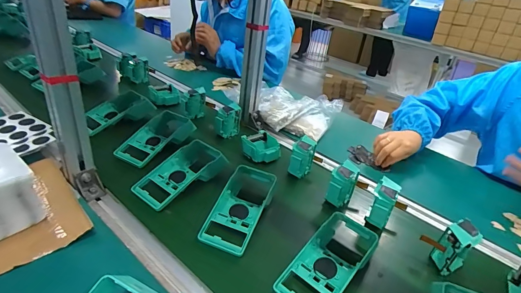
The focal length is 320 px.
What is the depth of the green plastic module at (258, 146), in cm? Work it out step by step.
Endpoints: (241, 146), (280, 146)
Actual size ≈ 9.2 cm
Apparent size = 280 - 241 = 39 px
Depth = focal length · actual size / apparent size = 320 · 9.2 / 39 = 75.5 cm
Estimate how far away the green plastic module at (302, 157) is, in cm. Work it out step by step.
Endpoints: (306, 135), (297, 178)
Actual size ≈ 9.6 cm
Apparent size = √((306 - 297)² + (178 - 135)²) = 44 px
Depth = focal length · actual size / apparent size = 320 · 9.6 / 44 = 69.8 cm
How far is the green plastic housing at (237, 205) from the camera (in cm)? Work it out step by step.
Endpoints: (259, 169), (217, 248)
Actual size ≈ 16.2 cm
Apparent size = √((259 - 217)² + (248 - 169)²) = 89 px
Depth = focal length · actual size / apparent size = 320 · 16.2 / 89 = 58.2 cm
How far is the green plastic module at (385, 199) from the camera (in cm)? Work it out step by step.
Endpoints: (392, 180), (372, 225)
Actual size ≈ 9.2 cm
Apparent size = √((392 - 372)² + (225 - 180)²) = 49 px
Depth = focal length · actual size / apparent size = 320 · 9.2 / 49 = 60.1 cm
